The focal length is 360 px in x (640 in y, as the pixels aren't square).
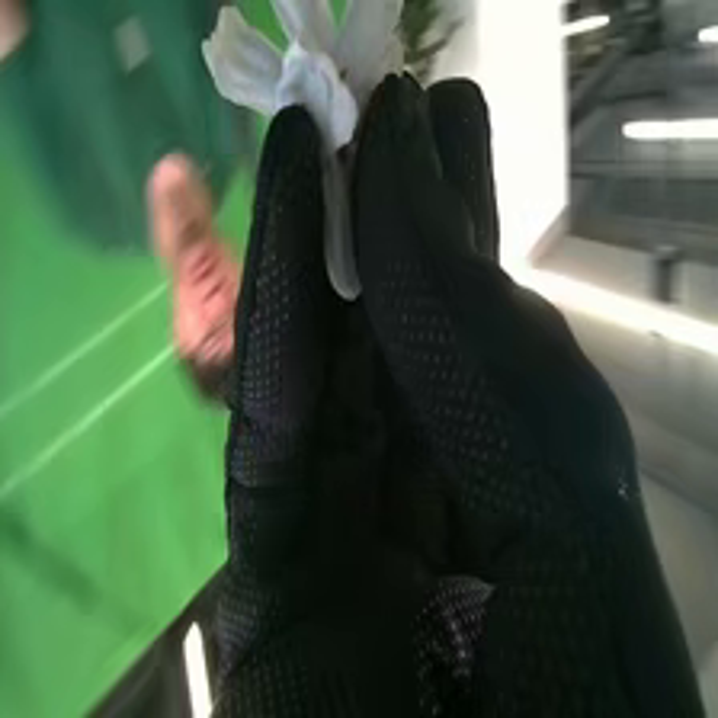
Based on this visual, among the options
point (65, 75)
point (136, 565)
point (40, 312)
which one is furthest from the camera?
point (136, 565)

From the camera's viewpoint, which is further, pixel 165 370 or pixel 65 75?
pixel 165 370

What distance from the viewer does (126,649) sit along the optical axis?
122.3 centimetres

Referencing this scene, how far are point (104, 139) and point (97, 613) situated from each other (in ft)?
3.070

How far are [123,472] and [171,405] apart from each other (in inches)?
7.13

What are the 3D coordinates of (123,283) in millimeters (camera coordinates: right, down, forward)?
(-706, -121, 1063)

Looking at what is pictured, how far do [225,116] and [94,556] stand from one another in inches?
36.25

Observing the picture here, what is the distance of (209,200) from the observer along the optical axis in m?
0.798

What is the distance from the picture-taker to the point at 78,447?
106.7cm

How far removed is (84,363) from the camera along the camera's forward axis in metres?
1.043

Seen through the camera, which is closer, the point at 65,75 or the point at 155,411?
the point at 65,75

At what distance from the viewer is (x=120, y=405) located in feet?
3.639

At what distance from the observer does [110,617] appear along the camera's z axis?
1.183 meters

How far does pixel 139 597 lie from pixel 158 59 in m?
1.020

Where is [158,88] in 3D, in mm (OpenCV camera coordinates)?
(-392, -291, 691)

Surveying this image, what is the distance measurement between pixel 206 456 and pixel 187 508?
0.119m

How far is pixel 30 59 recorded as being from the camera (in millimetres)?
581

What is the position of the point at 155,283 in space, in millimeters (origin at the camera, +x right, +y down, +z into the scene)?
(-638, -127, 1111)

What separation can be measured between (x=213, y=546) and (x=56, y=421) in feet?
1.760

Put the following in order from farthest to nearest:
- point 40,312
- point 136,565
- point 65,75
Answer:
point 136,565 > point 40,312 > point 65,75

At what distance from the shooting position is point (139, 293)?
109.1 centimetres

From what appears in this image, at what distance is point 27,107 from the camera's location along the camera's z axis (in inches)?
23.31
